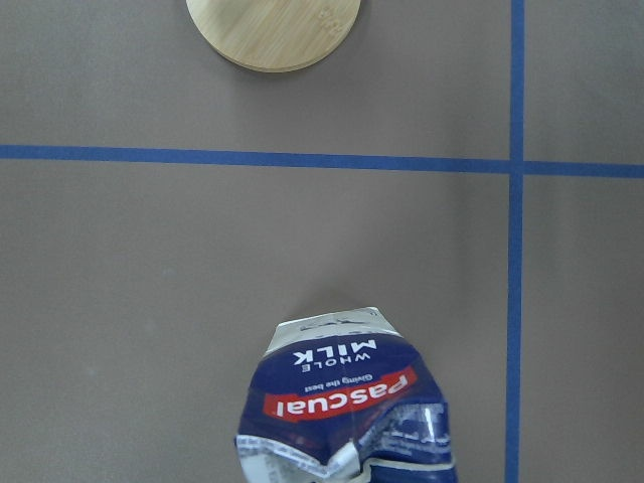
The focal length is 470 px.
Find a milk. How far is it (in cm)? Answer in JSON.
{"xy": [347, 403], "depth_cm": 17.3}
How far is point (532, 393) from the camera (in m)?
0.340
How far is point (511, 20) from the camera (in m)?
0.347
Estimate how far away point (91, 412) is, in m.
0.332
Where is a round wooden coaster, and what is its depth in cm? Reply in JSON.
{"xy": [275, 30], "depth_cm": 33.0}
